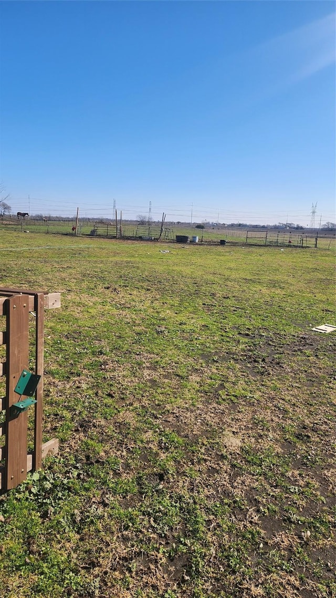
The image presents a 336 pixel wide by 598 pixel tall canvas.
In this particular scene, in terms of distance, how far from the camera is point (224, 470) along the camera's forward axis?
2.76 meters

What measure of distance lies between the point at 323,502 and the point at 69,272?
31.1 feet

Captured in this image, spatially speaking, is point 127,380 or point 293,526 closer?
point 293,526

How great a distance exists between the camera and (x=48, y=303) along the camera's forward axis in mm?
2412

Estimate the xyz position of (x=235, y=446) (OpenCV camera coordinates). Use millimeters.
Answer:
(631, 1371, 3061)

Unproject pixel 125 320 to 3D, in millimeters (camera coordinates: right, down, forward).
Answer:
(-849, 422, 6543)

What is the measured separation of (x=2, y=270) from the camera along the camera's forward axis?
9.70 m

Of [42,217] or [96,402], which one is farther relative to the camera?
[42,217]

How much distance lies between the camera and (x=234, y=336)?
20.1ft

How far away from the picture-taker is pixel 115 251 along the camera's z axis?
18.4 meters

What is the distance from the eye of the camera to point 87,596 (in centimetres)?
173

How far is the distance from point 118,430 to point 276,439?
1.55 metres

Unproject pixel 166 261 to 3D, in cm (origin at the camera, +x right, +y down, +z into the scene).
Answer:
(-9, -177, 1578)

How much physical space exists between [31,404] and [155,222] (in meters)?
74.3

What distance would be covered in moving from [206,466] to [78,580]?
1279mm

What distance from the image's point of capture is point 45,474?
8.16ft

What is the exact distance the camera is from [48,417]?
3203mm

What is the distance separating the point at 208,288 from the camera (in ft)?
33.1

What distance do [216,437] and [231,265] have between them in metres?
13.4

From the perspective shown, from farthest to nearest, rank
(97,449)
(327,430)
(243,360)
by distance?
(243,360), (327,430), (97,449)

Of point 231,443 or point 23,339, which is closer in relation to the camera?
point 23,339

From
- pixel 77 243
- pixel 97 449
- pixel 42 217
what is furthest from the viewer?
pixel 42 217

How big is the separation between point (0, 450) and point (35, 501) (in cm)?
43
